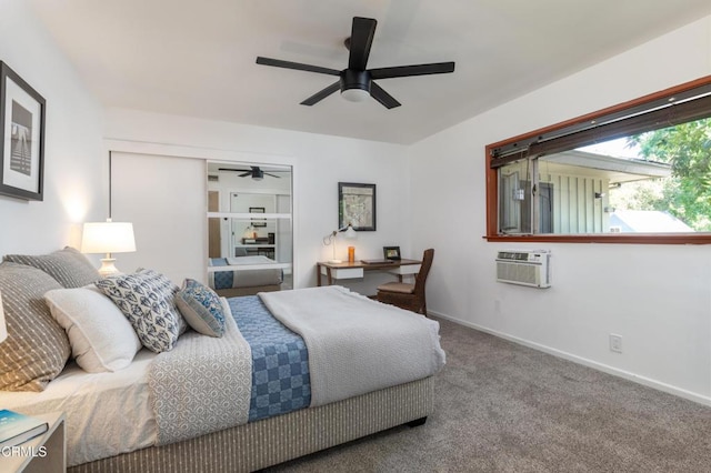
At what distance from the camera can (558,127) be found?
294cm

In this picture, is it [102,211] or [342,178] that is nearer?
[102,211]

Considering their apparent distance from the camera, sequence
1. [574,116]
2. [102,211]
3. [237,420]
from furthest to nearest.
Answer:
1. [102,211]
2. [574,116]
3. [237,420]

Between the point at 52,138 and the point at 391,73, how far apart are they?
91.5 inches

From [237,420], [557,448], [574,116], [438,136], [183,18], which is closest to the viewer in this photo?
[237,420]

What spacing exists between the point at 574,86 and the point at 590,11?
2.97 ft

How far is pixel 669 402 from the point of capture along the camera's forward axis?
2.16 metres

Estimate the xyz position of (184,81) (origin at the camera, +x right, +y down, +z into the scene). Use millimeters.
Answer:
(-1483, -1348, 2895)

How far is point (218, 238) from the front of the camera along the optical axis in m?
3.95

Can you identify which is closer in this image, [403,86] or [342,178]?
[403,86]

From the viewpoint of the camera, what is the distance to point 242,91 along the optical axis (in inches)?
122

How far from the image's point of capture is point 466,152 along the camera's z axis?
12.9ft

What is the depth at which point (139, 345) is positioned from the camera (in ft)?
4.96

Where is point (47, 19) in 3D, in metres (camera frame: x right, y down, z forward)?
(-1.91, -1.34, 2.06)

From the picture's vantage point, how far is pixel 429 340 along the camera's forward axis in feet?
6.12

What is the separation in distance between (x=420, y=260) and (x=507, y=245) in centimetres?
149

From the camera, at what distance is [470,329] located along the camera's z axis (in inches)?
150

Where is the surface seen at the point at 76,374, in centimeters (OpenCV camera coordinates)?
(-109, 54, 130)

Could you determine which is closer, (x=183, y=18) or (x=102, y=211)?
(x=183, y=18)

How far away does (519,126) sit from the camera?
3.29 meters

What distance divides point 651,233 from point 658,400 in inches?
44.5

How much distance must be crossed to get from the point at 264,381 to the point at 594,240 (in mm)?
2718

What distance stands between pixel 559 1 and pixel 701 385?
256cm
